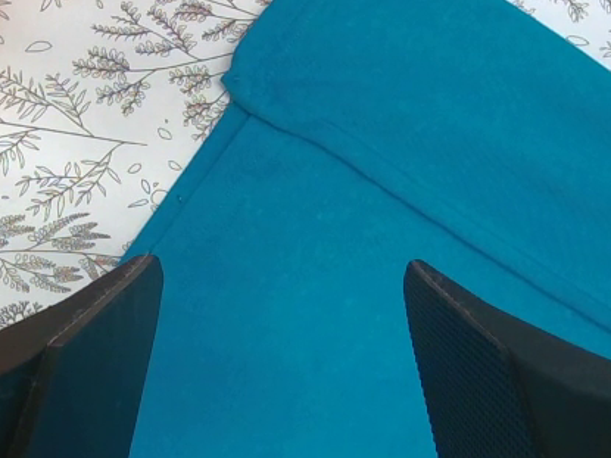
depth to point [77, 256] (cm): 25.6
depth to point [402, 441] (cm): 27.3
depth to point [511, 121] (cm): 27.4
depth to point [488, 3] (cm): 27.2
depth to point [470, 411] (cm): 9.7
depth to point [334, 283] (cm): 26.8
